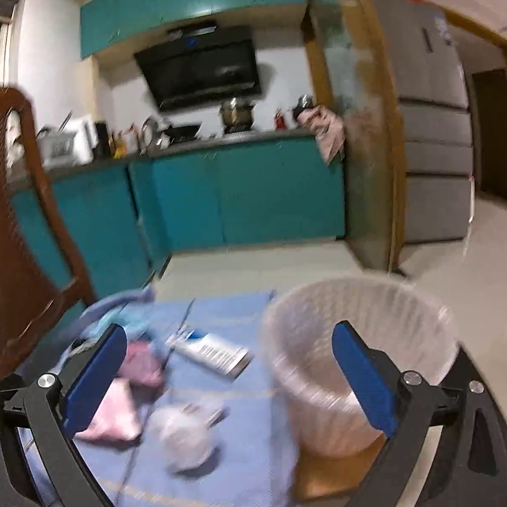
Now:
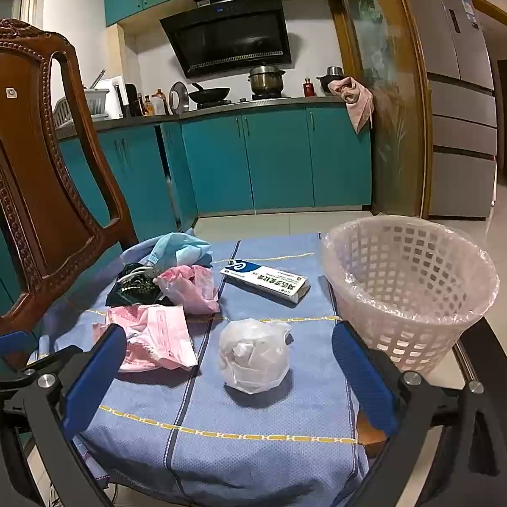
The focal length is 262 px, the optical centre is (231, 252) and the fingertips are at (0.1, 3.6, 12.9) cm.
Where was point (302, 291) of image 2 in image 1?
[242, 363]
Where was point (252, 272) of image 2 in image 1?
[198, 341]
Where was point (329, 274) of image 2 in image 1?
[265, 352]
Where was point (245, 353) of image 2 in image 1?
[168, 438]
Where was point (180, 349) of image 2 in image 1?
[123, 422]
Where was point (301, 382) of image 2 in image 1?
[228, 458]
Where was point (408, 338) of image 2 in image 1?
[339, 428]
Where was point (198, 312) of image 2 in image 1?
[142, 385]
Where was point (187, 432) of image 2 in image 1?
[129, 493]
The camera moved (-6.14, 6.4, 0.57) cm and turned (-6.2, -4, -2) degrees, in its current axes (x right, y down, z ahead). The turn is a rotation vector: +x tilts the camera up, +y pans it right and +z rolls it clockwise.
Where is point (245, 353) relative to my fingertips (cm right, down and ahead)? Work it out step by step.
Match in image 1: (168, 438)
Lens distortion: too large to triangulate
Estimated depth ~ 20.6 cm
Right of the camera ~ 1.2 cm
Down from the camera ~ 8.4 cm
From the fingertips = (right, down, depth) - fingertips = (1.2, 8.4, 20.6) - (0.1, 3.6, 12.9) = (1.1, 4.8, 7.7) cm
Is that point where the fingertips would close? no
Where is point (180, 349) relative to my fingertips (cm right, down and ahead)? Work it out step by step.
Match in image 1: (123, 422)
Lens distortion: too large to triangulate
Estimated depth ~ 26.4 cm
Right of the camera ~ -5.5 cm
Down from the camera ~ 10.4 cm
From the fingertips = (right, down, depth) - fingertips = (-5.5, 10.4, 26.4) - (0.1, 3.6, 12.9) = (-5.6, 6.8, 13.5) cm
Is that point where the fingertips would close? no
